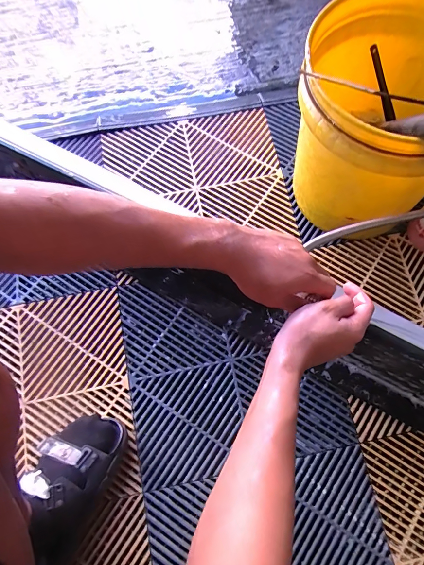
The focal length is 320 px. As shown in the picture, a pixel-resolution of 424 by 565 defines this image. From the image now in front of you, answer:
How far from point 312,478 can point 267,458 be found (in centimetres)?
33.2

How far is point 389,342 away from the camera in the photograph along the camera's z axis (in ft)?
1.379

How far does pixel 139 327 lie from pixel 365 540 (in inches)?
22.13

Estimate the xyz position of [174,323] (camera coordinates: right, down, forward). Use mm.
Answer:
(-71, 89, 643)

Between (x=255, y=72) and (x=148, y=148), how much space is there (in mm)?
369

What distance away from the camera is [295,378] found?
311mm

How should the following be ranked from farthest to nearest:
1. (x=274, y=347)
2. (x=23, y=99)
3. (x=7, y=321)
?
(x=23, y=99), (x=7, y=321), (x=274, y=347)

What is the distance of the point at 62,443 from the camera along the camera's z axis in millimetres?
534

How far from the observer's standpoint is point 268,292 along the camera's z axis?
1.143ft

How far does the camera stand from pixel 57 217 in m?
0.287

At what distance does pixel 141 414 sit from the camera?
579 millimetres

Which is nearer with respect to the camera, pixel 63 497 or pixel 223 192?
pixel 63 497

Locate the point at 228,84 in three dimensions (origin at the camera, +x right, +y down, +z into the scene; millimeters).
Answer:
(54, -499, 910)

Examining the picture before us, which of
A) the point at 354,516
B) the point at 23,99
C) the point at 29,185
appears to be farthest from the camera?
the point at 23,99

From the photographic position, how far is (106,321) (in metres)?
0.658

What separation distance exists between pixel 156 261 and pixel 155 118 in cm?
63.8

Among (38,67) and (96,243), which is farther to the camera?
(38,67)

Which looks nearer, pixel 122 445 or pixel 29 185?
pixel 29 185

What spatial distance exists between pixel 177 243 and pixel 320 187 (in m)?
0.382

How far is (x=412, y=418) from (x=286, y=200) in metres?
0.513

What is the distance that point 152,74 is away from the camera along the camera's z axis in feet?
3.149

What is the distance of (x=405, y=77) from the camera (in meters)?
0.615

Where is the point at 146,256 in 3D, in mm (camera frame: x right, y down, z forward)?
(-62, -21, 329)
